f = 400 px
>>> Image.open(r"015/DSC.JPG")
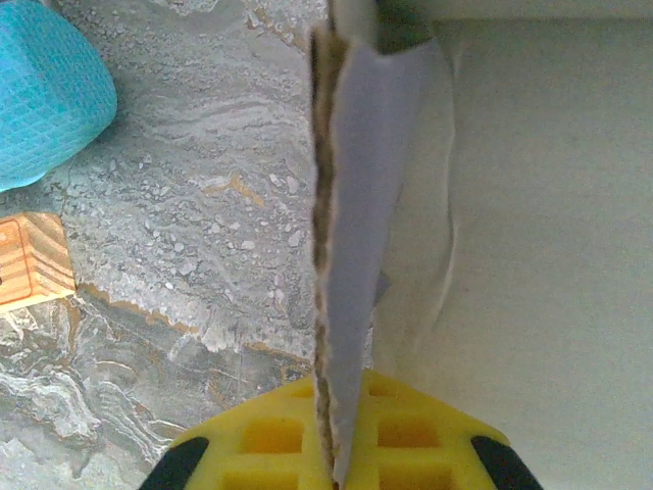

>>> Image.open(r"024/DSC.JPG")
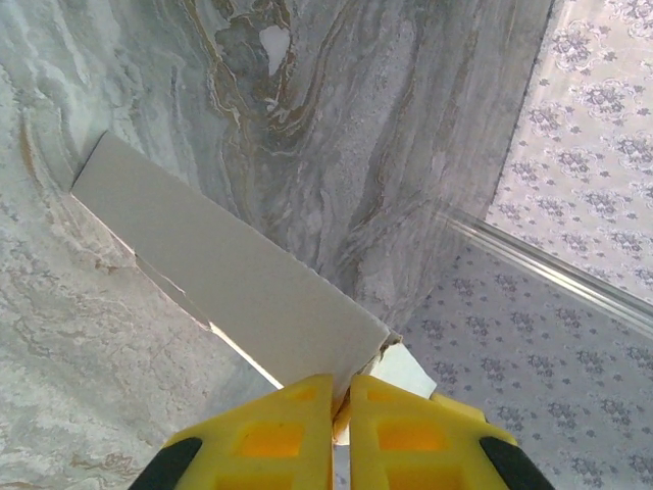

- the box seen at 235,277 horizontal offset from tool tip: 0.027 m left
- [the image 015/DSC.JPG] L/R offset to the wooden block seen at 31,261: 0.099 m left
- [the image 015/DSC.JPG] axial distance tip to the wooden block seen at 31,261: 0.044 m
